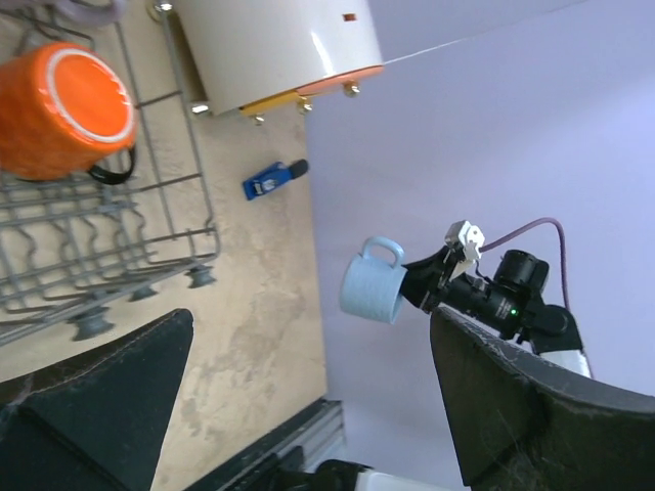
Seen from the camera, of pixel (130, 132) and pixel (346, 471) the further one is pixel (346, 471).
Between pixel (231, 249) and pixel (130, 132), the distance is 286 mm.
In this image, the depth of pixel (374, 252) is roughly 722 mm.
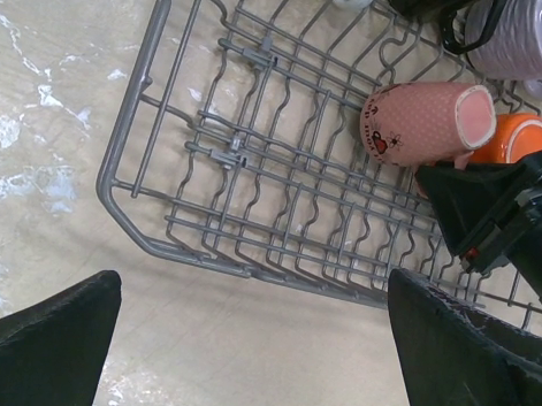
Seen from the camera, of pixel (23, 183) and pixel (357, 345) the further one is pixel (357, 345).
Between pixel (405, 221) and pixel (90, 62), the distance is 313 mm.
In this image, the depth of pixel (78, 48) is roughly 311 mm.
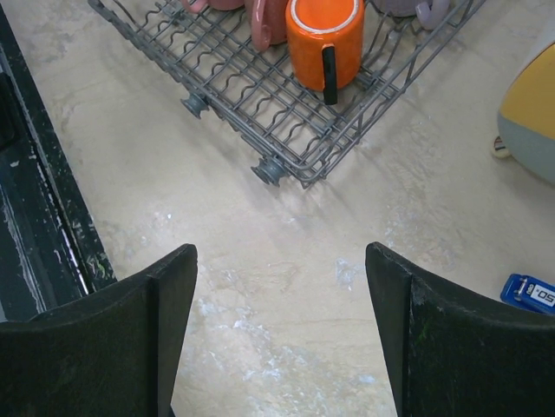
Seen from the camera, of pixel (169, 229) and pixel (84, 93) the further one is pixel (84, 93).
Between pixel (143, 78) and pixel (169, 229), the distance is 230 mm.
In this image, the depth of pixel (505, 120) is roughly 301 mm.
